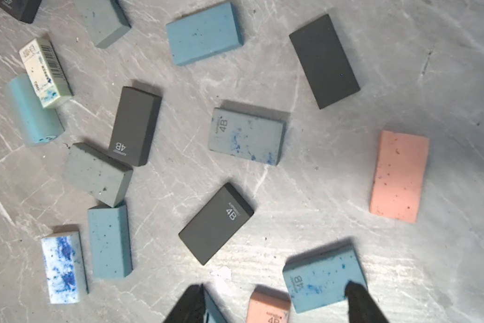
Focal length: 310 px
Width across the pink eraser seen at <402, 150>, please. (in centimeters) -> About 2.5cm across.
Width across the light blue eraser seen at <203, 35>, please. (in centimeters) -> About 2.6cm across.
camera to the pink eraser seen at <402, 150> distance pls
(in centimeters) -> The pink eraser seen at <402, 150> sits about 16.9cm away.
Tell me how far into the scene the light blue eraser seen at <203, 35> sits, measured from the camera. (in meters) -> Around 0.191m.
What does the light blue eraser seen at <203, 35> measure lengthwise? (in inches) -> Around 1.8in long.
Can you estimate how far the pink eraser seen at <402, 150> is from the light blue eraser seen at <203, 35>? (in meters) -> It comes to 0.131m.
